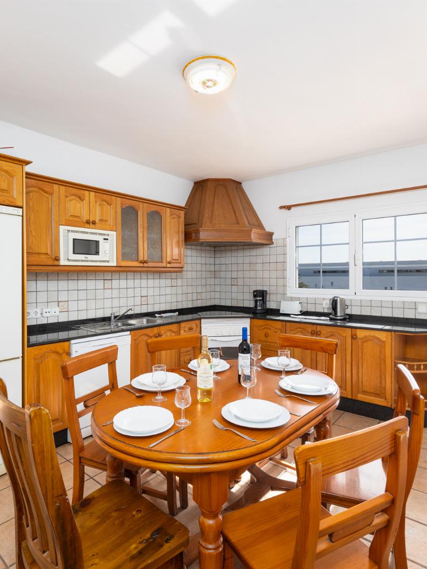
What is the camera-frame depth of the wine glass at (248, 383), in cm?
171.6
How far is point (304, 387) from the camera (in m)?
1.780
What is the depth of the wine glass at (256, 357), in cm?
204.3
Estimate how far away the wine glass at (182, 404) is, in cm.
142.2
